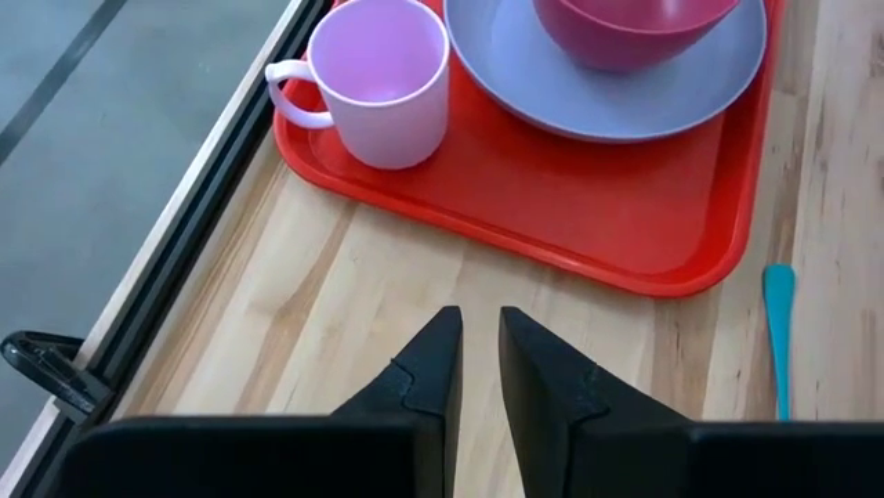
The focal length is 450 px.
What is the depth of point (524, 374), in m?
0.08
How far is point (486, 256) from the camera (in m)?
0.32
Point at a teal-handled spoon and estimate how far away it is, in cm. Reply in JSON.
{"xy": [778, 271], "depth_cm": 31.0}
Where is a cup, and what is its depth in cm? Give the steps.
Position in the image: (376, 64)
Edges: (268, 85), (448, 85)
Apparent span = 448 − 268 = 180 px
True span ≈ 11.6 cm
Depth = focal length × true span / apparent span = 450 × 11.6 / 180 = 29.0 cm
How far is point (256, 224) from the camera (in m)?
0.33
